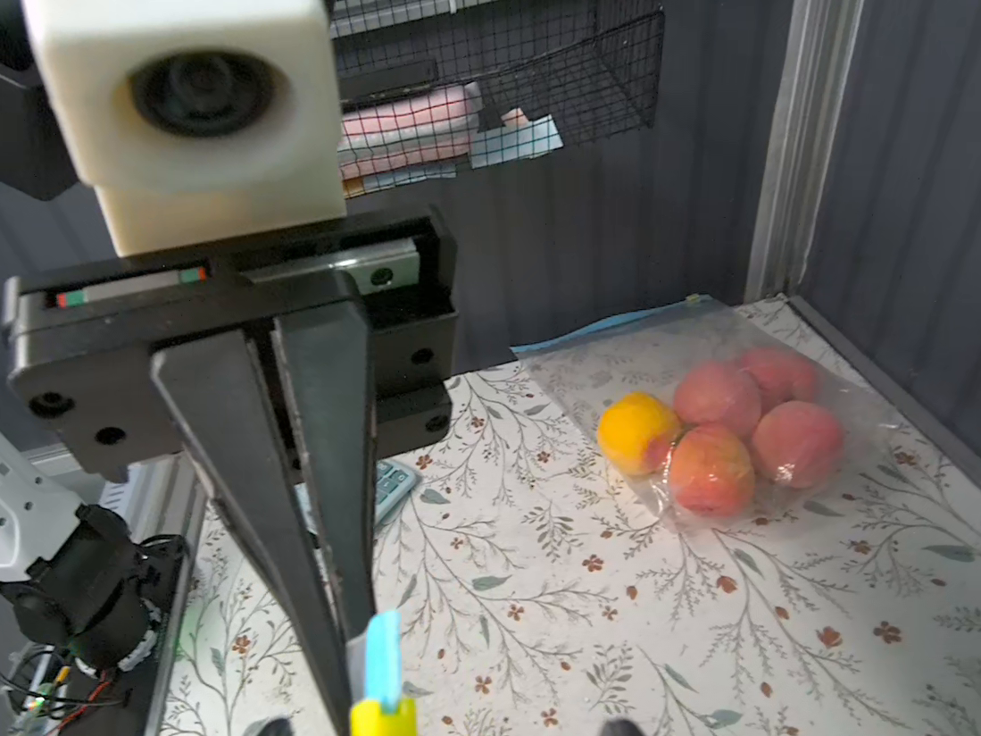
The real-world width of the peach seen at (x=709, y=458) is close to 2.6 inches.
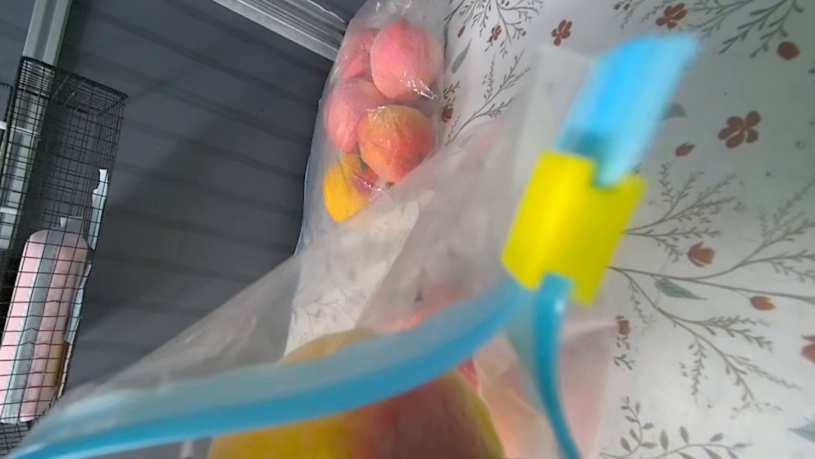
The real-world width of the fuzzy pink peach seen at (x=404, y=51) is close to 2.7 inches.
